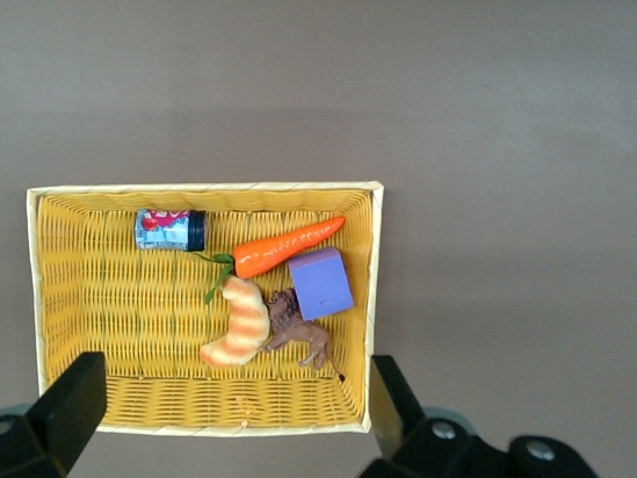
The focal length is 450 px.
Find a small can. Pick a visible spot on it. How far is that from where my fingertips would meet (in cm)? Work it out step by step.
Where the fingertips would meet: pixel (242, 364), depth ≈ 16.4 cm
Small can: pixel (159, 229), depth ≈ 50.7 cm
Forward = object depth - fingertip depth = 50.7 - 16.4 = 34.3 cm
Right of the fingertips ≈ -11.6 cm
Down from the fingertips ≈ -2.8 cm
Distance = √(forward² + right² + down²) = √(34.3² + (-11.6)² + (-2.8)²) = 36.3 cm
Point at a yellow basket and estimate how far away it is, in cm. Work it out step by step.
Pixel: (110, 297)
Opposite edges: (35, 312), (374, 308)
Apparent size = √((374 - 35)² + (312 - 308)²) = 339 px
Actual size ≈ 38.2 cm
Distance from the camera = focal length · actual size / apparent size = 450 · 38.2 / 339 = 50.7 cm
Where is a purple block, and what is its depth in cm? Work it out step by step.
Pixel: (319, 275)
Opposite edges: (312, 251), (329, 313)
Apparent size = √((329 - 312)² + (313 - 251)²) = 64 px
Actual size ≈ 7.2 cm
Distance from the camera = focal length · actual size / apparent size = 450 · 7.2 / 64 = 50.6 cm
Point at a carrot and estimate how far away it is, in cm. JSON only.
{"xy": [258, 256], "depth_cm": 52.4}
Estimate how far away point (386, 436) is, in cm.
12.5
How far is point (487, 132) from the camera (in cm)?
54.7
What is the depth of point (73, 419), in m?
0.124
